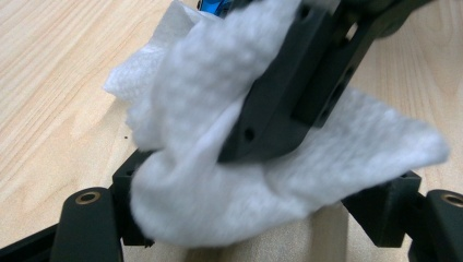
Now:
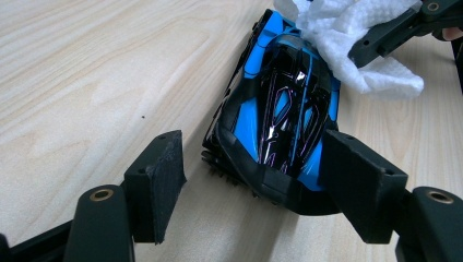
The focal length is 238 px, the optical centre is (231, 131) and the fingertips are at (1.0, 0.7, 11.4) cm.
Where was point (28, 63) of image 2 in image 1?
[8, 117]
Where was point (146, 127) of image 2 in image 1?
[131, 146]
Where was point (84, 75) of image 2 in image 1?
[61, 111]
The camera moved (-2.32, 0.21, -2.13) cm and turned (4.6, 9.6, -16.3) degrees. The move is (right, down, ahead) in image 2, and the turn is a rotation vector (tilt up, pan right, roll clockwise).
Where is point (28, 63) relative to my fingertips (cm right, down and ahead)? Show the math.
In image 1: (8, 117)
Lens distortion: small
Corrected for the turn = (8, 117) rotated by (-4.6, -9.6, 16.3) degrees = (-63, 55)
Disparity in x = -63 − 28 = -91 px
Pixels from centre = -63 − 231 = -294 px
Depth = (focal length × move right − pixels from centre × move ahead) ÷ disparity = (238 × (-2.32) − (-294) × (-2.13)) ÷ (-91) = (-552.16 − 626.22) ÷ (-91) = -1178.38 ÷ (-91) = 12.9 cm
Right of the camera = (x − centre x) × depth ÷ focal length = (28 − 231) × 12.9 ÷ 238 = -11.0 cm
Down from the camera = (y − centre y) × depth ÷ focal length = (63 − 131) × 12.9 ÷ 238 = -3.7 cm
From the fingertips = (right, down, depth) − fingertips = (-11.0, -3.7, 12.9) − (1.0, 0.7, 11.4) = (-12.0, -4.4, 1.5) cm
Between the fingers? no
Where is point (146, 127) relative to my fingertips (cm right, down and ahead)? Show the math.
In image 1: (131, 146)
Lens distortion: small
Corrected for the turn = (131, 146) rotated by (-4.6, -9.6, 16.3) degrees = (77, 130)
Disparity in x = 77 − 146 = -69 px
Pixels from centre = 77 − 231 = -154 px
Depth = (focal length × move right − pixels from centre × move ahead) ÷ disparity = (238 × (-2.32) − (-154) × (-2.13)) ÷ (-69) = (-552.16 − 328.02) ÷ (-69) = -880.18 ÷ (-69) = 12.8 cm
Right of the camera = (x − centre x) × depth ÷ focal length = (146 − 231) × 12.8 ÷ 238 = -4.6 cm
Down from the camera = (y − centre y) × depth ÷ focal length = (127 − 131) × 12.8 ÷ 238 = -0.2 cm
From the fingertips = (right, down, depth) − fingertips = (-4.6, -0.2, 12.8) − (1.0, 0.7, 11.4) = (-5.6, -0.9, 1.4) cm
Between the fingers? no
